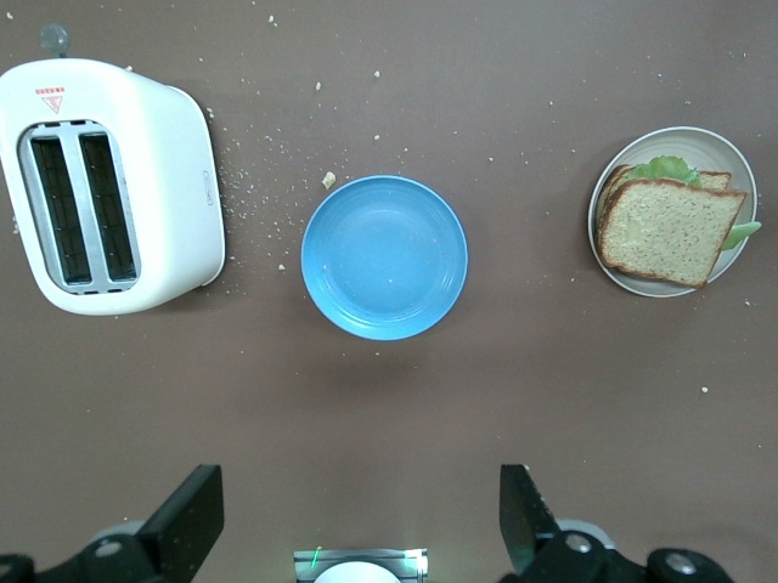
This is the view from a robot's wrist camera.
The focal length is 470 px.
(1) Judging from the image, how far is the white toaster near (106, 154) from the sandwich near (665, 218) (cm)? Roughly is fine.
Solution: roughly 56 cm
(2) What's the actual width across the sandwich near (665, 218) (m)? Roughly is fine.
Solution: roughly 0.17 m
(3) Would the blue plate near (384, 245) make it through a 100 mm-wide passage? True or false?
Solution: false
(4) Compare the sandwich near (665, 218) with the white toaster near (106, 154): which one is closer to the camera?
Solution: the white toaster
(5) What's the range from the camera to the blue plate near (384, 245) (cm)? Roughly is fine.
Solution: roughly 57 cm
